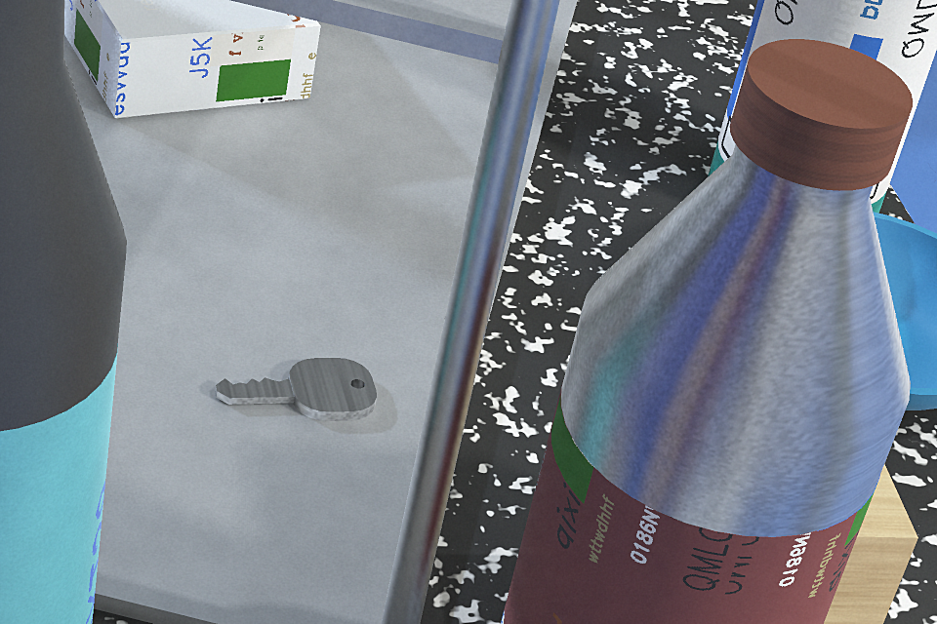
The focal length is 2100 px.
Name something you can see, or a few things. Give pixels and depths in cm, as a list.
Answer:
- key (311, 390): 57.9 cm

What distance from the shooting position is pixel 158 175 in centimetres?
65.5

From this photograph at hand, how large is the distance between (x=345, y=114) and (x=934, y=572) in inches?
9.95

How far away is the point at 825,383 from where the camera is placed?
0.38m

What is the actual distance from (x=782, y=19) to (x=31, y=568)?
34.3cm

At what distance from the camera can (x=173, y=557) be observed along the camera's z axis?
0.52 metres

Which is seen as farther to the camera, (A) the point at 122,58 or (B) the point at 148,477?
(A) the point at 122,58

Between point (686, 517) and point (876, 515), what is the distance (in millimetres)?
125

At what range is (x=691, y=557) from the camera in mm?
397

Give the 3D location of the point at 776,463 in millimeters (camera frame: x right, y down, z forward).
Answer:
(56, 28, 382)

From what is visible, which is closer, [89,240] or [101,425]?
[89,240]

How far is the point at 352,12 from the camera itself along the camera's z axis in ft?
1.33

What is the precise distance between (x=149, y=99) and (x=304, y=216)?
0.230ft

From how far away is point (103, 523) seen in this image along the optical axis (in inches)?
20.79

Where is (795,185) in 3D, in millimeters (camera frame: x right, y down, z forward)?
(58, -22, 370)

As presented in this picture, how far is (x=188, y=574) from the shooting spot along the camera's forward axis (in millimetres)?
519

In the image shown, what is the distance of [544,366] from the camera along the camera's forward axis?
620mm

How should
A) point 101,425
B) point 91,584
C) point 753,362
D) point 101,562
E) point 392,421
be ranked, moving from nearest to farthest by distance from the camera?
point 753,362
point 101,425
point 91,584
point 101,562
point 392,421
